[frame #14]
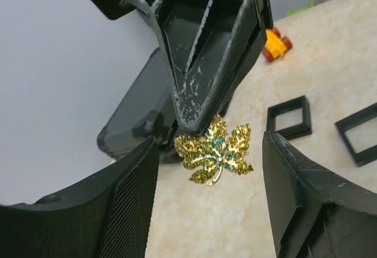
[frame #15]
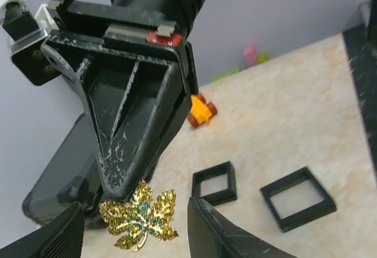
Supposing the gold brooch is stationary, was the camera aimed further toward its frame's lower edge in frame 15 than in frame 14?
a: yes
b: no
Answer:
b
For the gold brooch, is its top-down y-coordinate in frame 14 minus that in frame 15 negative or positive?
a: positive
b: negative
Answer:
b
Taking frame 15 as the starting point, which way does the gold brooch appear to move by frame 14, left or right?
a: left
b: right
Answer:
b
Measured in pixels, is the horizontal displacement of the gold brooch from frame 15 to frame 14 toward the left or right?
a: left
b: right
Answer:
b
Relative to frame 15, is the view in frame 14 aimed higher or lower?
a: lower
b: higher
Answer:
a
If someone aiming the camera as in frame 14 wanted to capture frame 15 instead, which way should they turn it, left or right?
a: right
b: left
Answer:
a
